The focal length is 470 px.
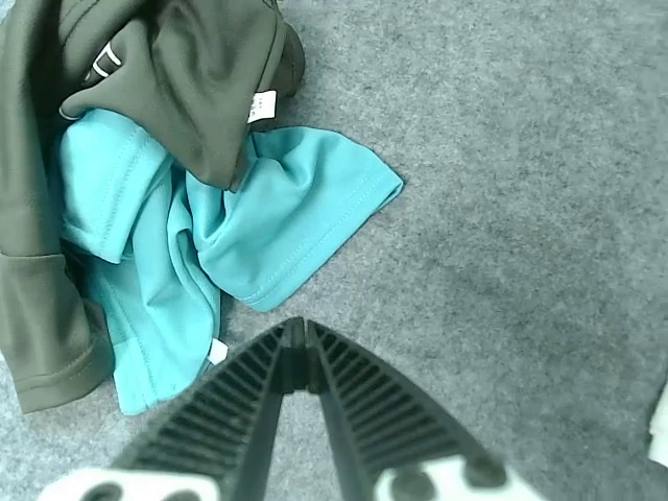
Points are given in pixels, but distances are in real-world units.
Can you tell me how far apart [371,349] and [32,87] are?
0.674 feet

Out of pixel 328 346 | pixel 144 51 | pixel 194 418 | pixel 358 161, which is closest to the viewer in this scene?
pixel 194 418

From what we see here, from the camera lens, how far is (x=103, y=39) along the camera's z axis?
0.21 m

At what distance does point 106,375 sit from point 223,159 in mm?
131

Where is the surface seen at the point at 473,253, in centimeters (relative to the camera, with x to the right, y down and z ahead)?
(7.9, 0.1, 26.5)

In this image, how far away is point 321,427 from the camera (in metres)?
0.26

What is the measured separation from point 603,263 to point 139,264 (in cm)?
24.9

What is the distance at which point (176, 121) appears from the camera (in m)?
0.21

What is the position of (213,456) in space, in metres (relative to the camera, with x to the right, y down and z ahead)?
(-0.021, 0.036, 0.083)

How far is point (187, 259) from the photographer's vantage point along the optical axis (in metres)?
0.24

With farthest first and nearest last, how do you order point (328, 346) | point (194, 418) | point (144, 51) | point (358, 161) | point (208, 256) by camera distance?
point (358, 161) → point (208, 256) → point (144, 51) → point (328, 346) → point (194, 418)

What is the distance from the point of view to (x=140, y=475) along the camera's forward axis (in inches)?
3.05

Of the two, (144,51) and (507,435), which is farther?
(507,435)

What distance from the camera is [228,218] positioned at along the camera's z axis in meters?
0.23

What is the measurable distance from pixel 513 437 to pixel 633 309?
0.10 metres

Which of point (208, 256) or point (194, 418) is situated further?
point (208, 256)

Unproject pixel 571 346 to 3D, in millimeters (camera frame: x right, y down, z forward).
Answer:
(130, 51, 258)

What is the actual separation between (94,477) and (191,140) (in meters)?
0.16

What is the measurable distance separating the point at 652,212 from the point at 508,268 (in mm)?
87

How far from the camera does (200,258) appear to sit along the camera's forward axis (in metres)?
0.24

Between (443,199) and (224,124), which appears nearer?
(224,124)

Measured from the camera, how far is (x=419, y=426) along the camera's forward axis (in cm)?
9.0

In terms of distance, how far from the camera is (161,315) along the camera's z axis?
24.8 cm
